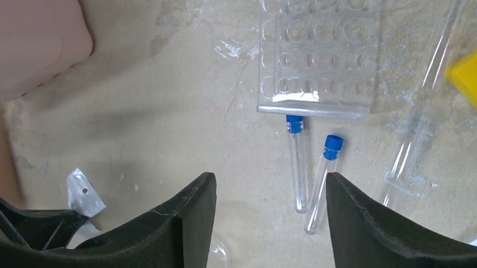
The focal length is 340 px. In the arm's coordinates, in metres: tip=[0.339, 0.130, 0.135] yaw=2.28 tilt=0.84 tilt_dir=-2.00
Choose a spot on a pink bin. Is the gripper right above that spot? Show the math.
Pink bin: at (15, 36)
Going straight down, the gripper lands at: (337, 143)
Gap right in the image ≈ -0.235 m
Gap up in the image ≈ 0.081 m
Image right, in the arm's axes = (cos(yaw), sin(yaw)) = (cos(2.28), sin(2.28)) = (-0.651, 0.759)
Image up, in the arm's axes = (-sin(yaw), cos(yaw)) = (-0.759, -0.651)
Move = gap right × image right + gap up × image up = -0.235 × (-0.651, 0.759) + 0.081 × (-0.759, -0.651) = (0.092, -0.231) m
Goal = tip + move = (0.339, 0.130) + (0.092, -0.231) = (0.431, -0.101) m
Distance to move = √(0.092² + (-0.231)²) = 0.249 m
Lined up (within 0.02 m)? 0.249 ≥ 0.02, so no
